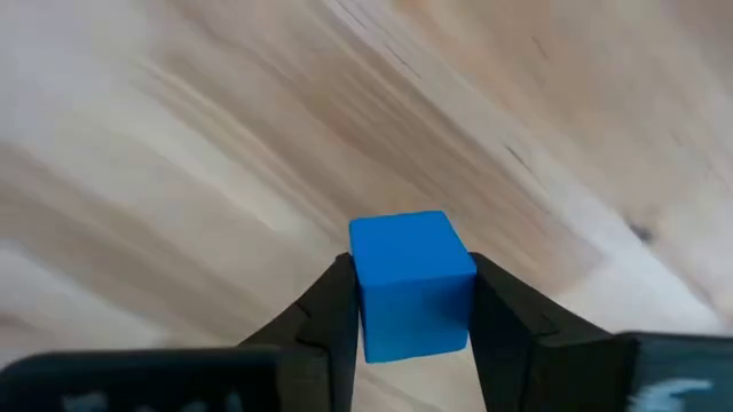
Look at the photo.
Prompt: Which is farther away in this picture, the spot at pixel (37, 283) or the spot at pixel (393, 315)?
Response: spot at pixel (37, 283)

Prompt: Give me the depth of the small blue cube near (412, 275). Report lengths in m. Number only.
Response: 0.088

Prompt: Find the depth of the spot at pixel (588, 160). Report lengths in m. Number only.
Response: 0.121

Prompt: What's the distance from my viewpoint to the spot at pixel (50, 141)? Report lengths in m. Number only.
Response: 0.134

Prompt: What's the distance from my viewpoint to the spot at pixel (518, 46)? Report lengths in m. Number only.
Response: 0.107

Prompt: Depth estimate for the spot at pixel (201, 88), please. Report lengths in m. Number only.
Response: 0.121

